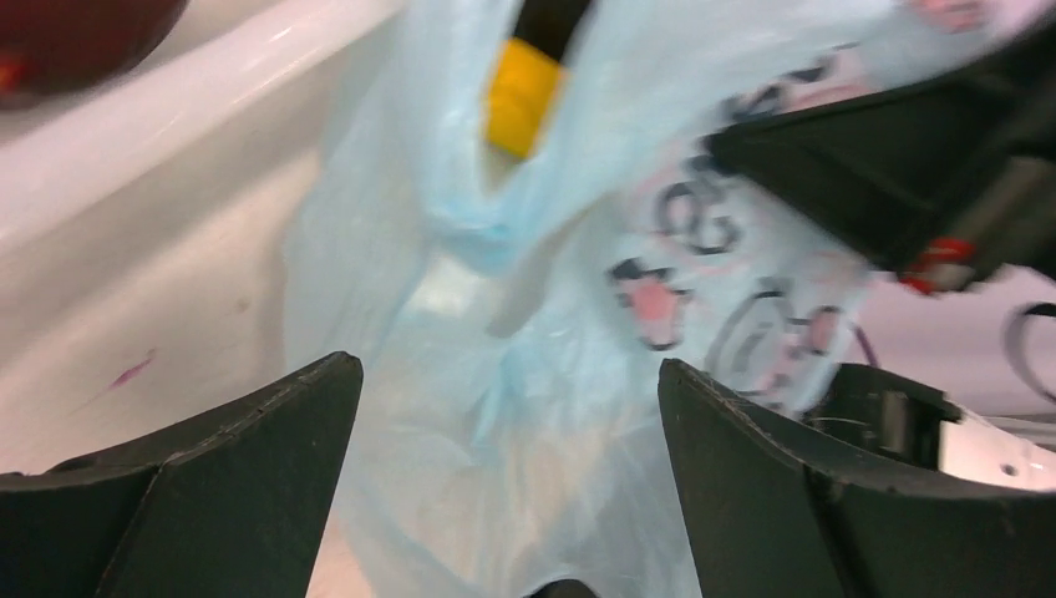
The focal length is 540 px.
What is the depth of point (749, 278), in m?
0.219
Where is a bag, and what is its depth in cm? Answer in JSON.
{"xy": [514, 292], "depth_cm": 27.1}
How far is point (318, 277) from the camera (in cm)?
22.6
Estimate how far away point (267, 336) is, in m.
0.211
